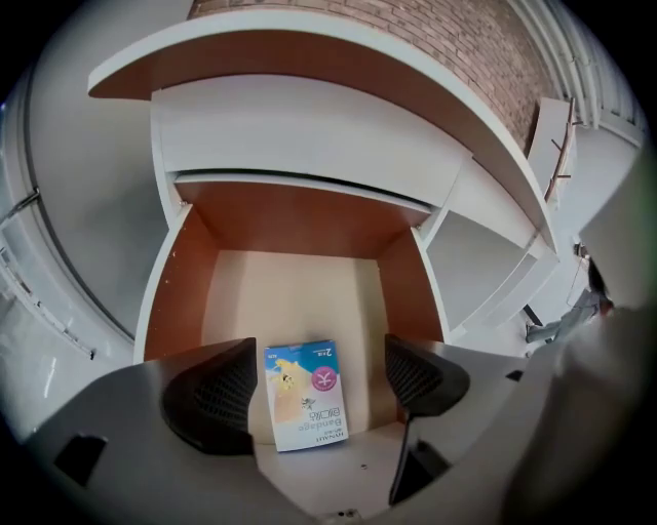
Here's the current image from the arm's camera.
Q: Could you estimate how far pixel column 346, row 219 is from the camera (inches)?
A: Maybe 6.8 in.
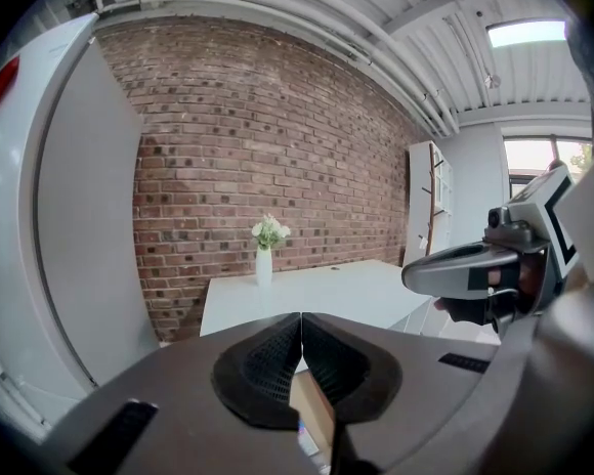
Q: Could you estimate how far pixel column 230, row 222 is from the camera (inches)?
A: Maybe 28.2 in.
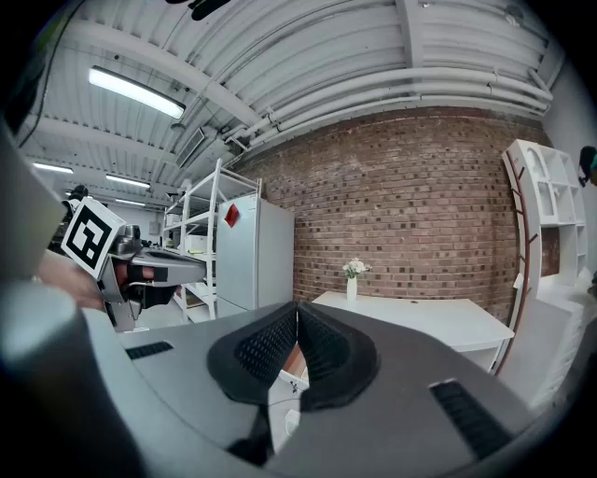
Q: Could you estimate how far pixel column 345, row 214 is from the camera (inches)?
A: Maybe 47.3 in.
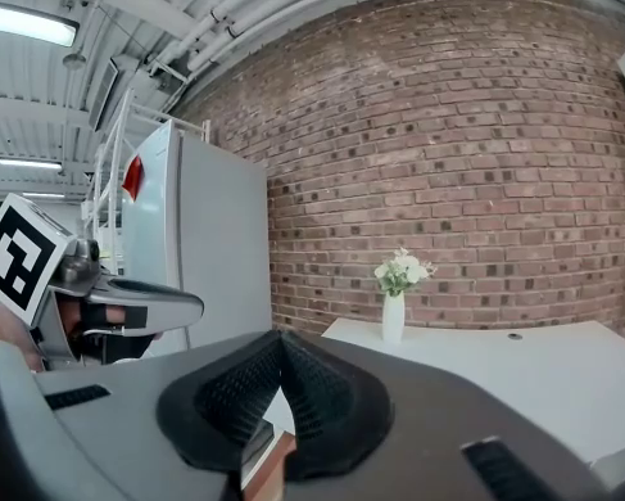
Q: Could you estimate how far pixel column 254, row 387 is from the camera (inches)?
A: Maybe 3.2 in.
